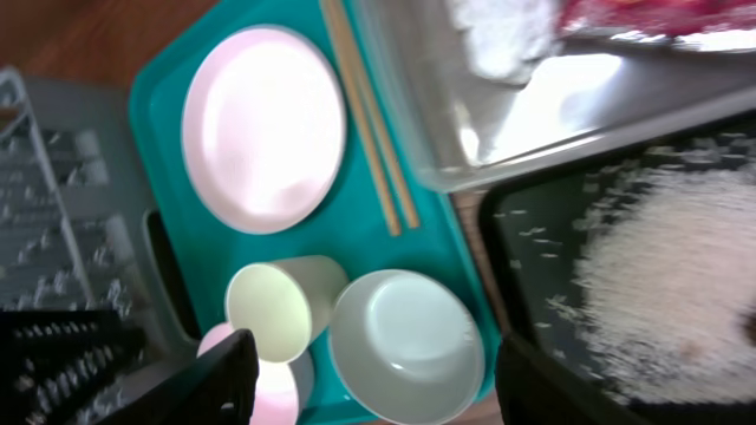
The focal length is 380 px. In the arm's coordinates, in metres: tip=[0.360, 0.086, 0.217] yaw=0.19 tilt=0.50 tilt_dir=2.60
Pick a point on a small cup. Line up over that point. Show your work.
Small cup: at (281, 293)
Going straight down, the gripper lands at: (482, 230)
Error right in the picture ≈ -0.134 m
Error up in the picture ≈ -0.046 m
Picture right, in the arm's axes = (cos(yaw), sin(yaw)) = (cos(0.19), sin(0.19)) = (0.982, 0.189)
Picture up, in the arm's axes = (-sin(yaw), cos(yaw)) = (-0.189, 0.982)
Move = error right × picture right + error up × picture up = -0.134 × (0.982, 0.189) + (-0.046) × (-0.189, 0.982) = (-0.123, -0.070) m
Goal = tip + move = (0.360, 0.086) + (-0.123, -0.070) = (0.237, 0.016) m
Length of the move = √((-0.123)² + (-0.070)²) = 0.142 m
Already lined up (within 0.02 m)? 0.142 ≥ 0.02, so no
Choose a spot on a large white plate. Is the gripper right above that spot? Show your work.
Large white plate: at (264, 125)
Going straight down, the gripper lands at: (482, 230)
Error right in the picture ≈ -0.208 m
Error up in the picture ≈ 0.087 m
Picture right, in the arm's axes = (cos(yaw), sin(yaw)) = (cos(0.19), sin(0.19)) = (0.982, 0.189)
Picture up, in the arm's axes = (-sin(yaw), cos(yaw)) = (-0.189, 0.982)
Move = error right × picture right + error up × picture up = -0.208 × (0.982, 0.189) + 0.087 × (-0.189, 0.982) = (-0.221, 0.046) m
Goal = tip + move = (0.360, 0.086) + (-0.221, 0.046) = (0.139, 0.132) m
Length of the move = √((-0.221)² + 0.046²) = 0.226 m
Lined up (within 0.02 m)? 0.226 ≥ 0.02, so no
